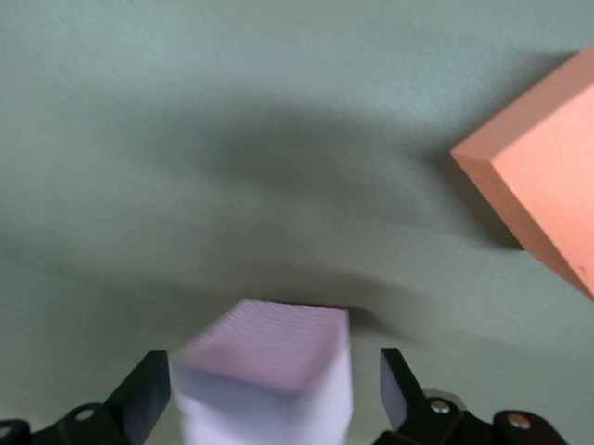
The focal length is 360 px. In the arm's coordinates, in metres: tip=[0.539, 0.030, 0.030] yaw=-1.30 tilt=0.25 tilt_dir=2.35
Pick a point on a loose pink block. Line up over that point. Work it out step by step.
Loose pink block: at (269, 371)
Going straight down, the gripper lands at: (275, 354)
Error right in the image ~ 0.006 m
Error up in the image ~ 0.010 m (measured in the arm's xy plane; from this camera angle, the point appears below the landing spot)
Image right, in the arm's axes = (cos(yaw), sin(yaw)) = (cos(-1.30), sin(-1.30)) = (0.267, -0.964)
Image up, in the arm's axes = (-sin(yaw), cos(yaw)) = (0.964, 0.267)
Move = error right * image right + error up * image up = 0.006 * (0.267, -0.964) + 0.010 * (0.964, 0.267) = (0.011, -0.003) m
Goal = tip + move = (0.539, 0.030) + (0.011, -0.003) = (0.550, 0.027) m
Distance to move = sqrt(0.011**2 + (-0.003)**2) = 0.011 m
Lined up already (within 0.02 m)? 0.011 < 0.02, so yes
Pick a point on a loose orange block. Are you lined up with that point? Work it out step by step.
Loose orange block: at (543, 185)
Going straight down, the gripper lands at: (275, 354)
Error right in the image ~ 0.089 m
Error up in the image ~ 0.083 m
Image right, in the arm's axes = (cos(yaw), sin(yaw)) = (cos(-1.30), sin(-1.30)) = (0.267, -0.964)
Image up, in the arm's axes = (-sin(yaw), cos(yaw)) = (0.964, 0.267)
Move = error right * image right + error up * image up = 0.089 * (0.267, -0.964) + 0.083 * (0.964, 0.267) = (0.104, -0.064) m
Goal = tip + move = (0.539, 0.030) + (0.104, -0.064) = (0.643, -0.034) m
Distance to move = sqrt(0.104**2 + (-0.064)**2) = 0.122 m
Lined up (within 0.02 m)? 0.122 >= 0.02, so no
